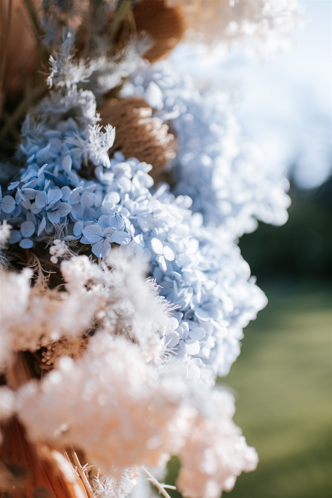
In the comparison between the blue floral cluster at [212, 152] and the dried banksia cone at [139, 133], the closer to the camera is the dried banksia cone.
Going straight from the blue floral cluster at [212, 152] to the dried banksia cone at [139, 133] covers 7 centimetres.
